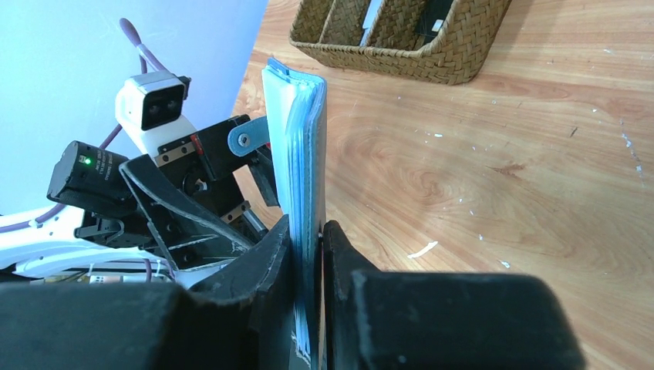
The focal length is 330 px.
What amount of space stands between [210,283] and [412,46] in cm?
33.3

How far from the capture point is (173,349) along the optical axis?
0.123ft

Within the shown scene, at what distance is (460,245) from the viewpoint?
27.1cm

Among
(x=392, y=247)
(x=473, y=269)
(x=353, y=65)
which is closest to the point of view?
(x=473, y=269)

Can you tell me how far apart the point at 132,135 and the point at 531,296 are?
1.039 ft

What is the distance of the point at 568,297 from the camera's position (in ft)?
0.686

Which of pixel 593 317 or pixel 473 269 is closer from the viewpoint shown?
pixel 593 317

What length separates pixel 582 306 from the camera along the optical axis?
20.3cm

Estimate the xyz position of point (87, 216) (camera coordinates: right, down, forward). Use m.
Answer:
(-0.272, 0.039, 0.378)

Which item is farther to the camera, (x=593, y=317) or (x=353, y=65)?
(x=353, y=65)

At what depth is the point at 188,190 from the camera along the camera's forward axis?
301mm

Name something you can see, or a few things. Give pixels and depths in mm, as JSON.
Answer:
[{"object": "tray", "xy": [432, 46], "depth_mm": 250}]

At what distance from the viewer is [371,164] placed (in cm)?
36.6

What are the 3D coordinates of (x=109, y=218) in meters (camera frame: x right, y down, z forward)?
(-0.230, 0.038, 0.353)

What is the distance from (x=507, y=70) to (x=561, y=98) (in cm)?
5.0

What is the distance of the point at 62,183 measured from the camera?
29.0 centimetres

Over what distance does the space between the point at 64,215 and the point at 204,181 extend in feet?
0.690

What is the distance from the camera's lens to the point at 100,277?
0.732m
